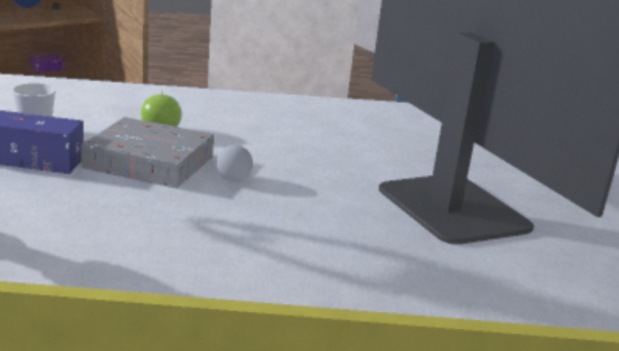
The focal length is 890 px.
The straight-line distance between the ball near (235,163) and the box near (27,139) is 0.35 meters.
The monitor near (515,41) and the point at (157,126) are 0.62 meters apart.
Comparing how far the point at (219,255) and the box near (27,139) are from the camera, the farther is the box near (27,139).
